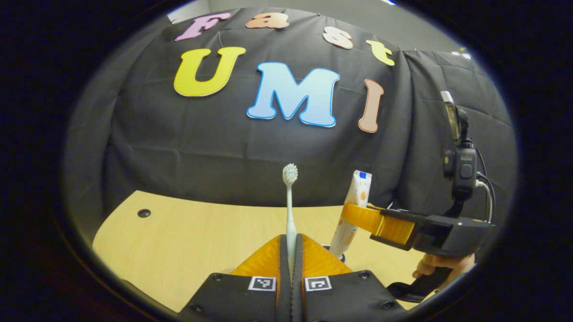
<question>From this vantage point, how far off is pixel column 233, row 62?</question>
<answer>58.7 cm</answer>
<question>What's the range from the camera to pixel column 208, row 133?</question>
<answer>62.9 cm</answer>
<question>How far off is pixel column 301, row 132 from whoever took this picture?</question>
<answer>72.1 cm</answer>
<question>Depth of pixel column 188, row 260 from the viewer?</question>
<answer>25.2 cm</answer>
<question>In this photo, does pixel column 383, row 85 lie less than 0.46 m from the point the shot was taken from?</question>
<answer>no</answer>
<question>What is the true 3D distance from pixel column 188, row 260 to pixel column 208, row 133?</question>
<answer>58.4 cm</answer>
